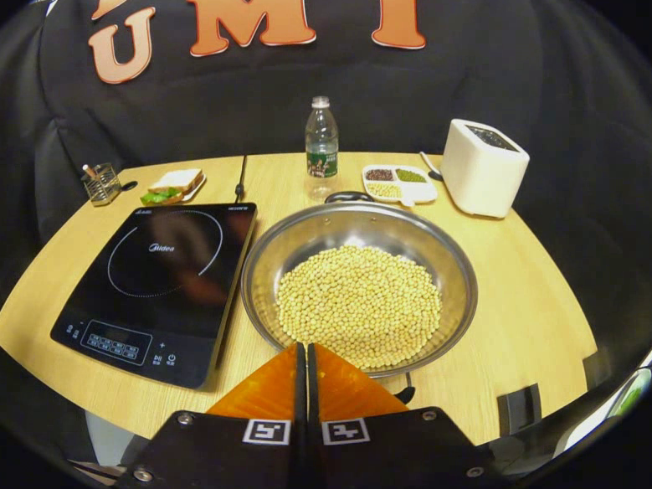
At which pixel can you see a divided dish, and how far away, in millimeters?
(397,184), 544 millimeters

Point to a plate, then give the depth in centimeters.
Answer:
(194, 190), 53.1 centimeters

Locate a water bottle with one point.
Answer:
[320,145]

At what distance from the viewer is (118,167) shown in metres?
0.734

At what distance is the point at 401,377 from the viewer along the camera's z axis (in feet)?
0.797

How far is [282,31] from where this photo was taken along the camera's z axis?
472 mm

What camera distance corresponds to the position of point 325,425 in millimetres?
67

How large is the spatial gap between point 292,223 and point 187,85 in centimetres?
62.5

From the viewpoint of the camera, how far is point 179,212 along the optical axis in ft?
1.295

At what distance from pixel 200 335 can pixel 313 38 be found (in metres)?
0.766

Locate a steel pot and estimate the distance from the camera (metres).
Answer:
(301, 237), 0.352 metres

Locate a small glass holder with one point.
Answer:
(100,182)

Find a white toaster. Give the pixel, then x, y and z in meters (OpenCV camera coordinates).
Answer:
(484, 167), at (0.284, -0.148, 0.399)

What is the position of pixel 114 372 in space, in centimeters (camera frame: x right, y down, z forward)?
(-25.1, 18.4, 21.3)

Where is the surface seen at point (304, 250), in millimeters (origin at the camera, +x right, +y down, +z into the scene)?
(-29, 10, 358)

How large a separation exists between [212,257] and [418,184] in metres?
0.446

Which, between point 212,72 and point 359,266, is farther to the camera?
point 212,72

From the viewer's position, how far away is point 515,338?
26.1 cm

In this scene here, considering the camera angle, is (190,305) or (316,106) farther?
(316,106)

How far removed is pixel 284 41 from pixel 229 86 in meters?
0.210

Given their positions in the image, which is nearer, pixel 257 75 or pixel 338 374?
pixel 338 374

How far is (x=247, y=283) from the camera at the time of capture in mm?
260

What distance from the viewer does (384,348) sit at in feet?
0.836
